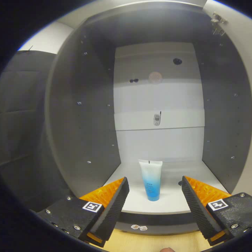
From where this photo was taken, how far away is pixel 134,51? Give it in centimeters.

40.9

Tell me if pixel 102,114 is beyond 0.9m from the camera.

No

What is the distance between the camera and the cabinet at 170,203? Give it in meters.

0.190

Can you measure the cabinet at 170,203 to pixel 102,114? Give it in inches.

13.4

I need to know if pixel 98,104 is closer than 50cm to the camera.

Yes

